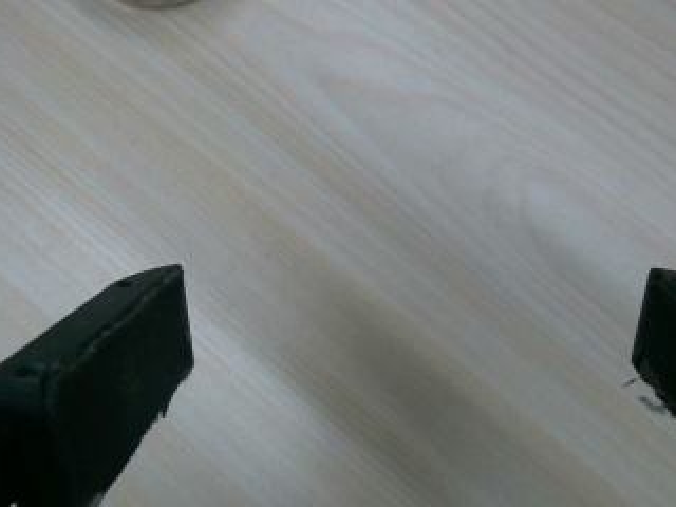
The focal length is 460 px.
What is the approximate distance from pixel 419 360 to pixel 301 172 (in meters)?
0.08

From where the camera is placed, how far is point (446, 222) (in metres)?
0.17

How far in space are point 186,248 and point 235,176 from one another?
0.03 m

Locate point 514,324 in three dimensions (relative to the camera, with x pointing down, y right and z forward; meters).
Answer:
(0.026, 0.064, 0.162)

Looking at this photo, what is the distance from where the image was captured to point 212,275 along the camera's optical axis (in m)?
0.17

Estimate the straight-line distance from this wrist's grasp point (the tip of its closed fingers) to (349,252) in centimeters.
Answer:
6.0

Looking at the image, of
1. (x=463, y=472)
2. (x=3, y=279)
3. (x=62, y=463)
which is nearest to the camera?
(x=62, y=463)

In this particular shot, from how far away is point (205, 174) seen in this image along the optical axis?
0.582 feet

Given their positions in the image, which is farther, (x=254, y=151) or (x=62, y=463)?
(x=254, y=151)

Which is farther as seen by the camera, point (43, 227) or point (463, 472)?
point (43, 227)

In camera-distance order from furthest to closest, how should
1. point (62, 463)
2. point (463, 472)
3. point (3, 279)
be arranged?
point (3, 279) > point (463, 472) > point (62, 463)

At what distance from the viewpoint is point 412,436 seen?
0.16 metres

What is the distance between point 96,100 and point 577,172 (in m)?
0.19

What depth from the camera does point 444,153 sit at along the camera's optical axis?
17.3 centimetres

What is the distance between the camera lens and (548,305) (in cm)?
16.2

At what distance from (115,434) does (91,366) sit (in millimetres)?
13

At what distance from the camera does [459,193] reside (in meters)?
0.17

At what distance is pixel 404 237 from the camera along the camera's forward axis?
0.17 m

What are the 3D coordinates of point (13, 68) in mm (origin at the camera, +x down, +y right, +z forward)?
(-73, -127, 189)

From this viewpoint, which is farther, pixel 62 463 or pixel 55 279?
pixel 55 279

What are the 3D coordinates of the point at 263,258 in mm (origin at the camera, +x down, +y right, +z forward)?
(2, -27, 171)

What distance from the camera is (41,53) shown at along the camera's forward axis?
0.623 feet

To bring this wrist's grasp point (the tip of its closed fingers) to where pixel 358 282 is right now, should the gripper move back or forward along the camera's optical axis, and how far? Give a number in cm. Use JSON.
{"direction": "forward", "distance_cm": 5.6}

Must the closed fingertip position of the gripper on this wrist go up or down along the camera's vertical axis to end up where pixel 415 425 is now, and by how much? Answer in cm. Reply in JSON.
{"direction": "down", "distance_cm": 5.3}

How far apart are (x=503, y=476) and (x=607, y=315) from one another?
0.224 feet

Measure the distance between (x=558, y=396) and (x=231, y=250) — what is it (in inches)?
5.06

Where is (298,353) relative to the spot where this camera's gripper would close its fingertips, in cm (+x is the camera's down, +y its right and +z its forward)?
(2.9, -3.1, 5.3)
